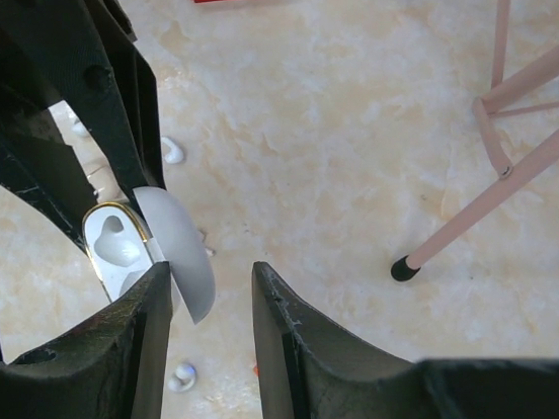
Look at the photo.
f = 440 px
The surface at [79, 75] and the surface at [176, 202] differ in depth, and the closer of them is the surface at [79, 75].
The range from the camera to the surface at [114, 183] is 16 inches.
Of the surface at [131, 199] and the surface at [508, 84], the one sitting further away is the surface at [508, 84].
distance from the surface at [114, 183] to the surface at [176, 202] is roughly 11 inches
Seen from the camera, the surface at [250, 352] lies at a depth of 16 inches.
